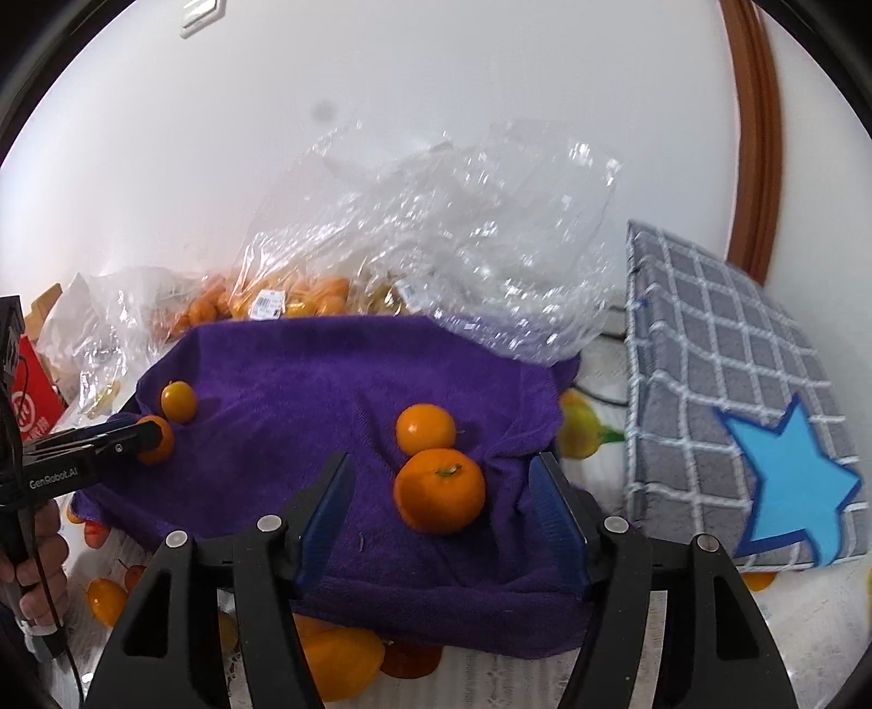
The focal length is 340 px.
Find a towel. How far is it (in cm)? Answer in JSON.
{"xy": [306, 371], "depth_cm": 26.5}
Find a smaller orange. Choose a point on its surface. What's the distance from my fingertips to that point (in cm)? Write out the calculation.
Where the fingertips would meet: at (446, 464), depth ≈ 12.9 cm
Smaller orange: at (425, 428), depth ≈ 17.9 cm
Ahead = object depth - fingertip depth = 17.9 - 12.9 = 5.0 cm
Right of the fingertips ≈ -1.1 cm
Down from the fingertips ≈ -0.6 cm
Distance = √(ahead² + right² + down²) = √(5.0² + (-1.1)² + (-0.6)²) = 5.2 cm
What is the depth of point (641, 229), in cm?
28.0
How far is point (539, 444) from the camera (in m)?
0.163
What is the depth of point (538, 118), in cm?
30.5
